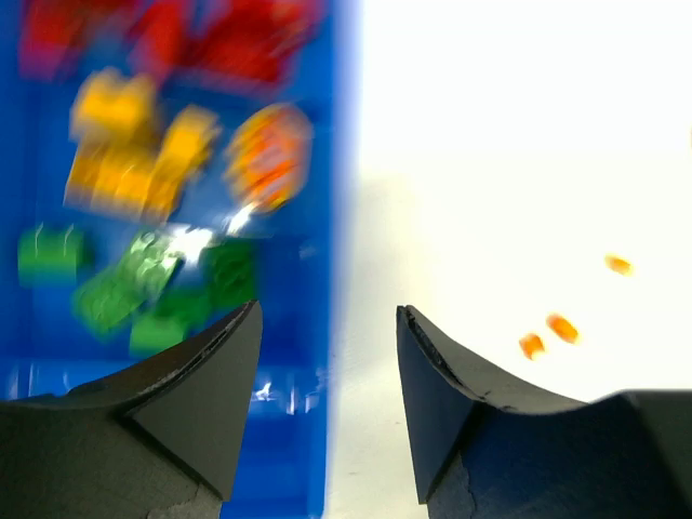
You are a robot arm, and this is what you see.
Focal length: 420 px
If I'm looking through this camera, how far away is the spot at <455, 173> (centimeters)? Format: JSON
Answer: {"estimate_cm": 35.1}
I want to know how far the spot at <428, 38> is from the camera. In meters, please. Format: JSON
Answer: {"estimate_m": 0.343}
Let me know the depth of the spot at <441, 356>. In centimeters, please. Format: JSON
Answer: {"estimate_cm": 9.6}
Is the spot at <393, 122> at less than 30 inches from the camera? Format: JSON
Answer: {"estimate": true}
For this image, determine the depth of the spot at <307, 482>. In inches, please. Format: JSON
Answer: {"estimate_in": 10.7}
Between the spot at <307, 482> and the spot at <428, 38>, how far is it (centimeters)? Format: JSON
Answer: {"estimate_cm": 34.6}
